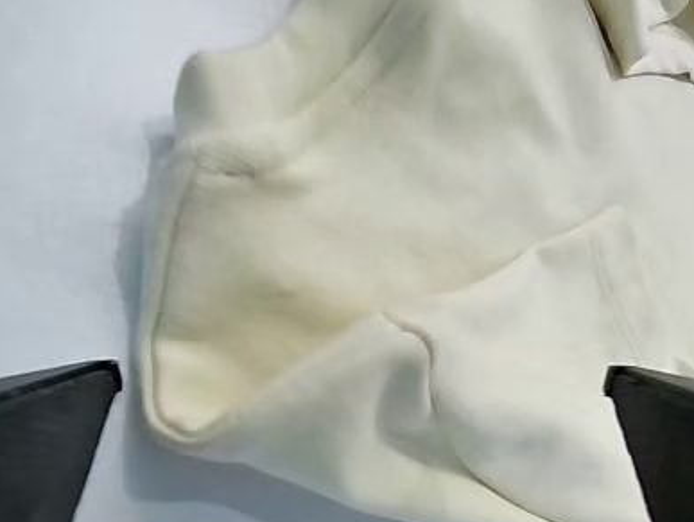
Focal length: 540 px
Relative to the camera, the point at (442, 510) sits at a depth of 11.2 cm.
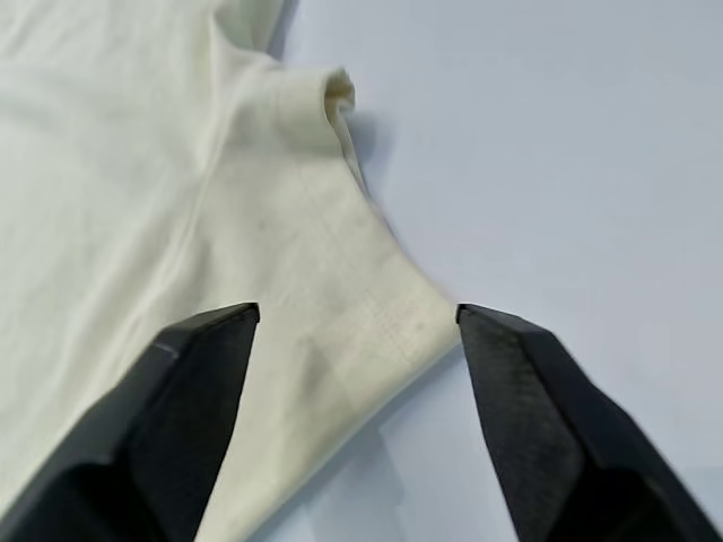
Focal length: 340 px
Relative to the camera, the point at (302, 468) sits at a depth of 10.8 cm.
